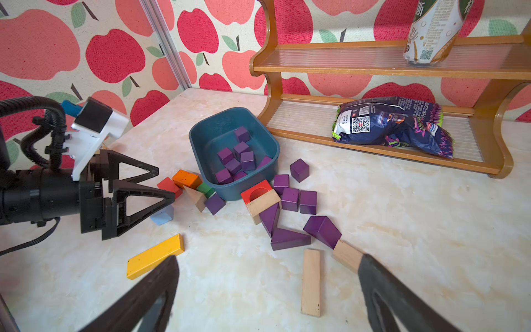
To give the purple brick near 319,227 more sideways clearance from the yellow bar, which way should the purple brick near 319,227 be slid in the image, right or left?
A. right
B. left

A. right

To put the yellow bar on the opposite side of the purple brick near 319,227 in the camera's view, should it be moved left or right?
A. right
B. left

A. right

